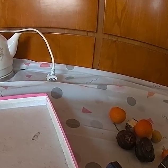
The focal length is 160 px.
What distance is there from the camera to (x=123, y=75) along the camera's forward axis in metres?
0.583

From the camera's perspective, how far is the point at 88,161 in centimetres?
24.8

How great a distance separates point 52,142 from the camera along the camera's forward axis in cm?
26.9

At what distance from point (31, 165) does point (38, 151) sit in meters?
0.030

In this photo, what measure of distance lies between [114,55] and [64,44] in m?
0.176

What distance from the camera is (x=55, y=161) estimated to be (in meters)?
0.231

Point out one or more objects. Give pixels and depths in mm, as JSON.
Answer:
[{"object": "shallow pink-rimmed tray", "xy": [63, 139], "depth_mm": 249}]

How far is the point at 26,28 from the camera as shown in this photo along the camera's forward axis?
1.714 ft

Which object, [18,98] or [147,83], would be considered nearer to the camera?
[18,98]

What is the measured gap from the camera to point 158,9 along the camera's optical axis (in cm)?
48.9

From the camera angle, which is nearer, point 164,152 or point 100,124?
point 164,152

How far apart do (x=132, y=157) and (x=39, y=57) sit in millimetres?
458

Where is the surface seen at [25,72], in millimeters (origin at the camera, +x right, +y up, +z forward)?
(-198, 42, 540)

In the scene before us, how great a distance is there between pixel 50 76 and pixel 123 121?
0.243 meters

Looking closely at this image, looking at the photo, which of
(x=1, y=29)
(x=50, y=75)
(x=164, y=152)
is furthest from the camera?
(x=1, y=29)

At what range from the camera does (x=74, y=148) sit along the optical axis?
0.883 feet

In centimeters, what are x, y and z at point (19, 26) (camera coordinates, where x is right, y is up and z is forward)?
(-21.8, 21.6, 53.4)

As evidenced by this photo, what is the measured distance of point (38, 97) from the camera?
359mm
